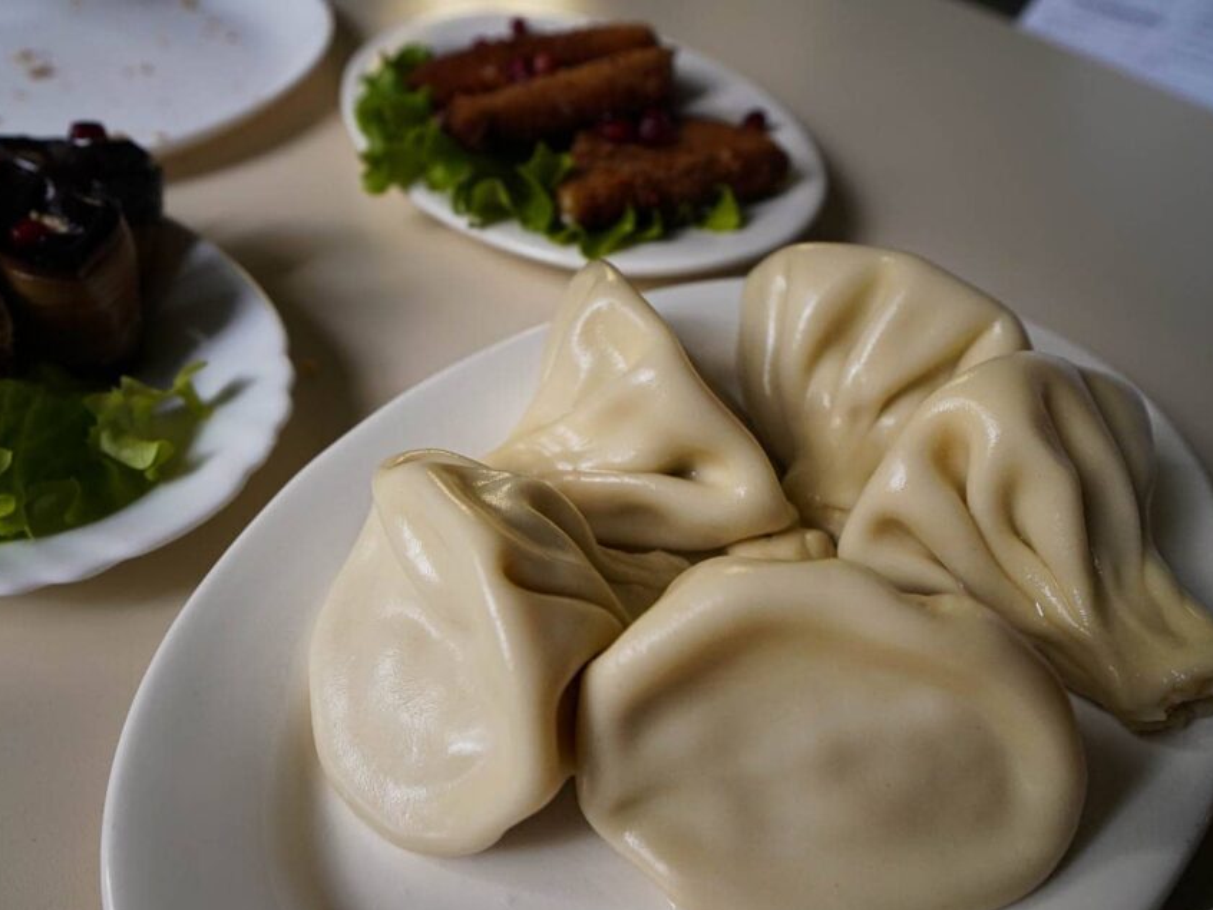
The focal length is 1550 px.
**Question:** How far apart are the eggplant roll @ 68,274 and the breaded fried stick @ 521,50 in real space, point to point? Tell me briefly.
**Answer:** They're about 19.7 cm apart.

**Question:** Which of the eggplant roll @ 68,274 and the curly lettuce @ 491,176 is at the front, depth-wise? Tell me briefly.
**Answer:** Looks like the eggplant roll.

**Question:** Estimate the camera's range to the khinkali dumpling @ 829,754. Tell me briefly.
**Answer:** About 29.3 cm from the camera.

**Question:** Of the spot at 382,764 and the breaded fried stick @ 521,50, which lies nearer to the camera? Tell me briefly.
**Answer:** Going with the spot at 382,764.

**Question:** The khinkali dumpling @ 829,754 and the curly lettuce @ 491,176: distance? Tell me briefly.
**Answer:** Around 23.5 cm.

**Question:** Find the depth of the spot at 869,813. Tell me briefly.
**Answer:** It's about 29.2 cm away.

